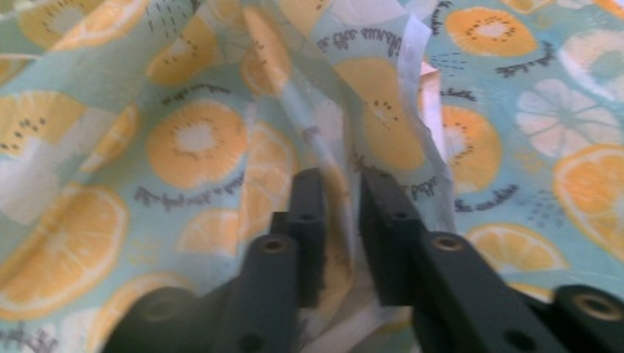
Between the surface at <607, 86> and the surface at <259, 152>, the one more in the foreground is the surface at <259, 152>.
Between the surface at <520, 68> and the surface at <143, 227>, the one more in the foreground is the surface at <143, 227>.
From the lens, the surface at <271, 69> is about 4.5 inches away.
